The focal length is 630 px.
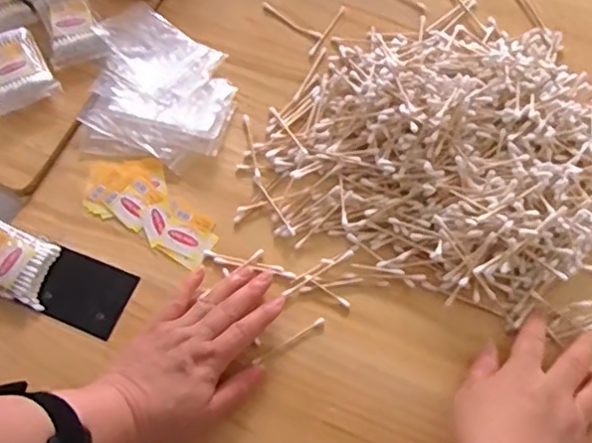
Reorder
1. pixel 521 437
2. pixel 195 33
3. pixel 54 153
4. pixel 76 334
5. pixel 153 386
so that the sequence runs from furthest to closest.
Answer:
pixel 195 33
pixel 54 153
pixel 76 334
pixel 153 386
pixel 521 437

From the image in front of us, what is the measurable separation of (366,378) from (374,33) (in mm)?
343

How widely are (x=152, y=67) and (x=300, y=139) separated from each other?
16.7cm

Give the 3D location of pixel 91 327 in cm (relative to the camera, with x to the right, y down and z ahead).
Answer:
(-17.3, 9.0, 52.3)

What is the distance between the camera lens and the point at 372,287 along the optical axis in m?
0.543

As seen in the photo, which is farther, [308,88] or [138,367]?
[308,88]

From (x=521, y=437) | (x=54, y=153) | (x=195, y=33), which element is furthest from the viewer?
(x=195, y=33)

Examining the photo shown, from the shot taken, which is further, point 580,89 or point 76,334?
point 580,89

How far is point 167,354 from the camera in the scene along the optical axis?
1.564 ft

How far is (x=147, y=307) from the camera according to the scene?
529mm

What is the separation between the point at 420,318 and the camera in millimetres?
532

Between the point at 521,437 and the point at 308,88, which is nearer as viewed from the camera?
the point at 521,437

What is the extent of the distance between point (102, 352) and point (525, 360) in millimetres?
331

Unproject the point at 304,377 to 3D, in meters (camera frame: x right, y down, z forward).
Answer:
(0.007, 0.127, 0.511)

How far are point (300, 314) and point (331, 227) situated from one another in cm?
8.2

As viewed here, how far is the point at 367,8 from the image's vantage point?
26.37 inches

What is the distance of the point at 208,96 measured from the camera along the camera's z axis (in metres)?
0.601

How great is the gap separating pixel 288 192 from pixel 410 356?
0.583 feet

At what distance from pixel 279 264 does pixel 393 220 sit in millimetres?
107

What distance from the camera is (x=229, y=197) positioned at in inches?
22.59

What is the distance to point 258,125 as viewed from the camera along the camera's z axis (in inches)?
23.71

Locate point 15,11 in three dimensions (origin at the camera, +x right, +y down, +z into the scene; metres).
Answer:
(-0.287, -0.215, 0.630)

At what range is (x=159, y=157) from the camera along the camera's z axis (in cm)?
58.4
